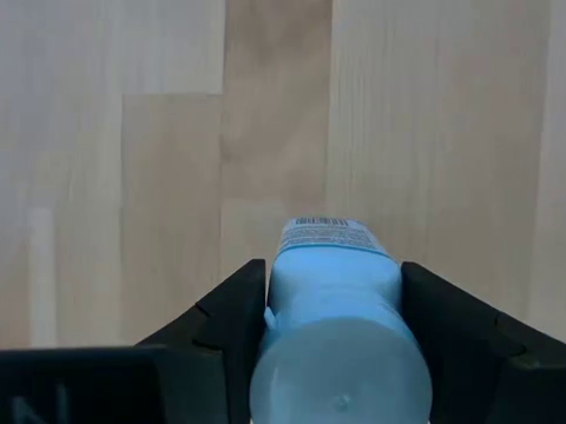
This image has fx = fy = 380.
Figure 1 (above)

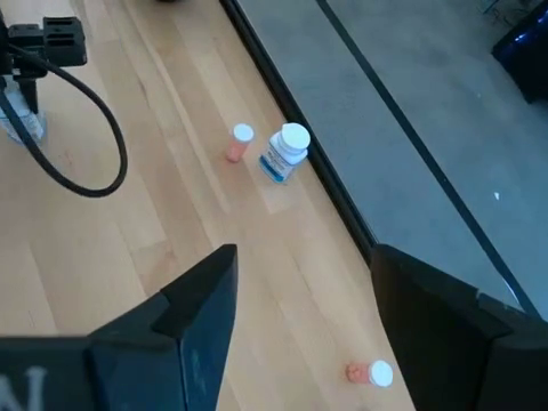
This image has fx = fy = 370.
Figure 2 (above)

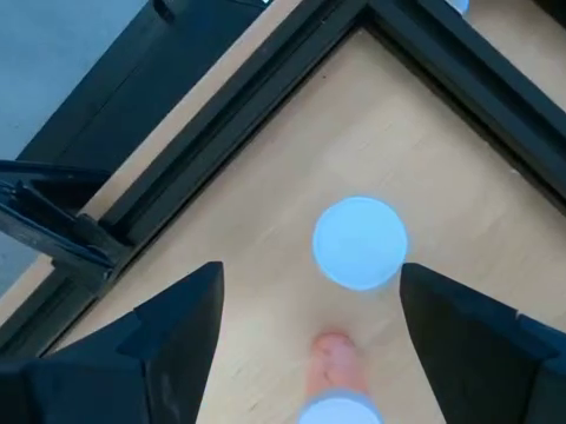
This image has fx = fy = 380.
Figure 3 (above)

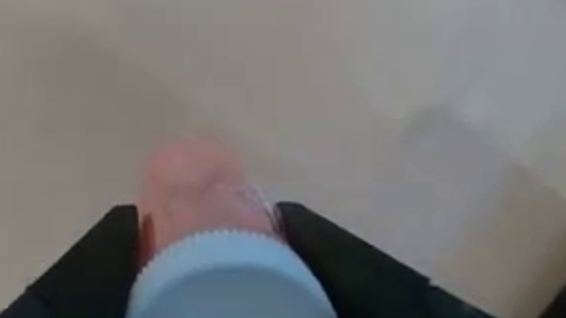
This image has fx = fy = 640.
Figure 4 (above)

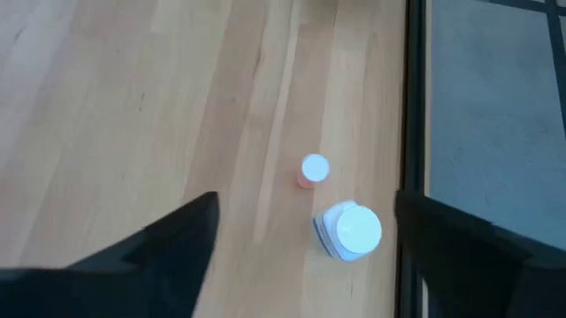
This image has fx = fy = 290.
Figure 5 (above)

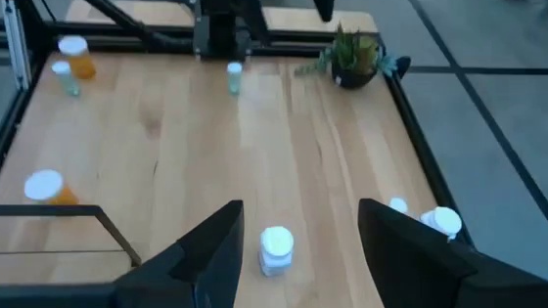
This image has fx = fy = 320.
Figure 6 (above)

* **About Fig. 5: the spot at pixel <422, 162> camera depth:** 33.2 centimeters
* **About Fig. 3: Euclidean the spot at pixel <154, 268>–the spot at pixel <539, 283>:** 16.9 centimeters
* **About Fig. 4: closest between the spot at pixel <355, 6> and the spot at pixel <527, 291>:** The spot at pixel <355, 6>
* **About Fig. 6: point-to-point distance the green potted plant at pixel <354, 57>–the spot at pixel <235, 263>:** 61.3 centimeters
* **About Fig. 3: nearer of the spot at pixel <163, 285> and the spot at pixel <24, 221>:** The spot at pixel <24, 221>
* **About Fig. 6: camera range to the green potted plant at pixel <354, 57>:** 63.4 centimeters
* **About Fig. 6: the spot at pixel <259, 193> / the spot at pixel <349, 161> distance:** 18.0 centimeters
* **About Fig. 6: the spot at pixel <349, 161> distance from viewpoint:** 58.5 centimeters
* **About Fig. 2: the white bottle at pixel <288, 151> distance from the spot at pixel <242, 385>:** 28.2 centimeters
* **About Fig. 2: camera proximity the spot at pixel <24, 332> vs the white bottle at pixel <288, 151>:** The spot at pixel <24, 332>
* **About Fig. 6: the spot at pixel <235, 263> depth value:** 9.0 centimeters
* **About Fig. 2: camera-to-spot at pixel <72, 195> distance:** 43.6 centimeters
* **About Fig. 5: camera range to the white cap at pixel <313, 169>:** 27.0 centimeters
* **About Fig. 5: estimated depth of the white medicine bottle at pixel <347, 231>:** 23.6 centimeters
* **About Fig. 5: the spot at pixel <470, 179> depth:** 124.0 centimeters
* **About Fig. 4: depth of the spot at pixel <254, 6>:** 19.8 centimeters
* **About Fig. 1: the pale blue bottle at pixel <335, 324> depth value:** 7.2 centimeters
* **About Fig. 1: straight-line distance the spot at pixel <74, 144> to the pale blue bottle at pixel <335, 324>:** 16.4 centimeters
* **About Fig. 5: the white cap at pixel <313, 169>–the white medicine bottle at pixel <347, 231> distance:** 6.5 centimeters
